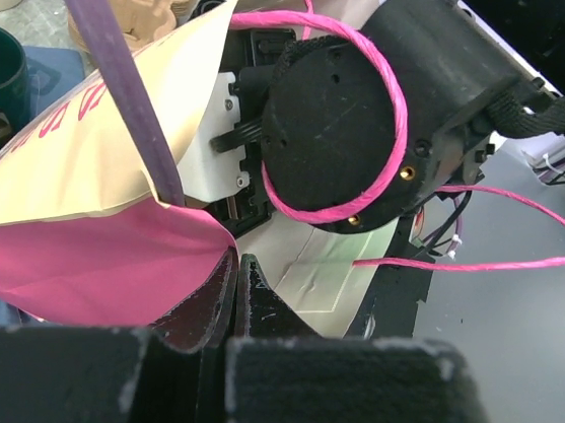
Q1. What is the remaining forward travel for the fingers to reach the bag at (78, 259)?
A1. 24 mm.

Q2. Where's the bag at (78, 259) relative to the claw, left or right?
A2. Left.

